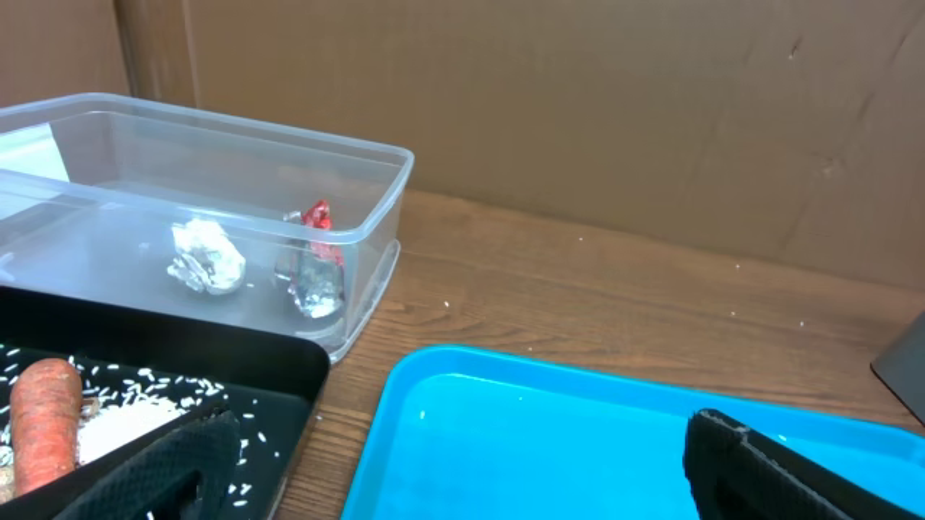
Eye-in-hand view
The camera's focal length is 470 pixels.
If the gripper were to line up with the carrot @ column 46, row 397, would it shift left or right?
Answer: left
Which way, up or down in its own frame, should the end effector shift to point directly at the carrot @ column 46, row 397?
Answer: down
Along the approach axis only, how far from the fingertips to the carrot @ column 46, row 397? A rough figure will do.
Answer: 4 inches
